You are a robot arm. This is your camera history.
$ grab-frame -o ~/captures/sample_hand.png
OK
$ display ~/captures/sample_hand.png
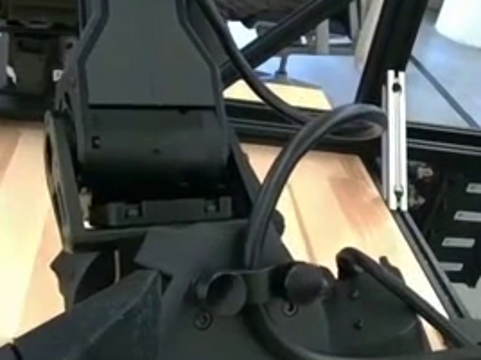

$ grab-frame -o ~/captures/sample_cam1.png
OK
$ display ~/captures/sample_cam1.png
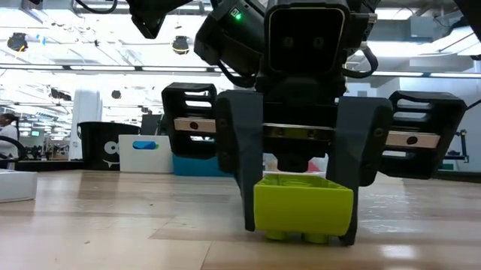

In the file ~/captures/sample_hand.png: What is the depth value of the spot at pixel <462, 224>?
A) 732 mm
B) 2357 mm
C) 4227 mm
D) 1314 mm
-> A)
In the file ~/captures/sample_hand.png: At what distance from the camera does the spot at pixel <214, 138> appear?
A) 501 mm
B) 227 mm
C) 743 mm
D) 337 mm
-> B)
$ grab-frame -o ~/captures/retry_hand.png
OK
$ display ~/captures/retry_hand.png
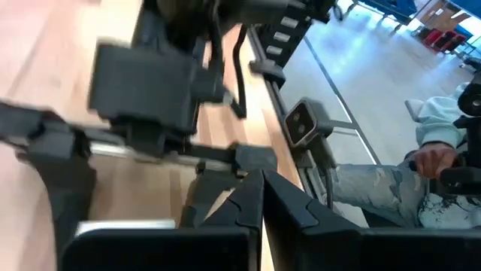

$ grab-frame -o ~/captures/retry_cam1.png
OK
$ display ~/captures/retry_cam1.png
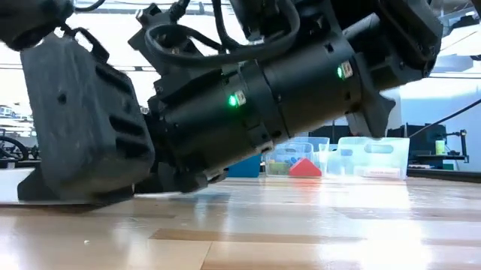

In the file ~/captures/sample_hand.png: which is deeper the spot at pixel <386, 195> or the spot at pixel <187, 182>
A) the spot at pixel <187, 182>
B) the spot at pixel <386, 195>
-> B)
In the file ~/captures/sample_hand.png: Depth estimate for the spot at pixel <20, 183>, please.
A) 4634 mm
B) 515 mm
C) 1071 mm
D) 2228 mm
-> B)
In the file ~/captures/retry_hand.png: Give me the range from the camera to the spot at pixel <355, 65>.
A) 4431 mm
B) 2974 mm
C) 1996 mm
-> B)
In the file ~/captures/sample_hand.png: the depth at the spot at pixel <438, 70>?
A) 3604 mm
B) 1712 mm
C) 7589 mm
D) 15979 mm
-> A)
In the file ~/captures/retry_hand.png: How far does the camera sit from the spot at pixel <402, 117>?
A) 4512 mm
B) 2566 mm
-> B)
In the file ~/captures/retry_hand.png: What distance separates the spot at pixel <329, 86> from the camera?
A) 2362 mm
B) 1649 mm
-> A)
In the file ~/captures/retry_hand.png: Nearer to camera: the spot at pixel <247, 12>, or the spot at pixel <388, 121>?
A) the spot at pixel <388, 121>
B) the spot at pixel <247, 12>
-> B)
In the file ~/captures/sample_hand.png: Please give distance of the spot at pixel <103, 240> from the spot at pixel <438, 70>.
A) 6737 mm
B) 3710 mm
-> B)
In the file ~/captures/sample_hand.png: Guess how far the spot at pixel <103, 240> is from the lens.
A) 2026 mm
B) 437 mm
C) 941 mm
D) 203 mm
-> D)
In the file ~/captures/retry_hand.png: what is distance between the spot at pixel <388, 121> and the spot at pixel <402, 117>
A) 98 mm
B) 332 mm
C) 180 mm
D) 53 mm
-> B)
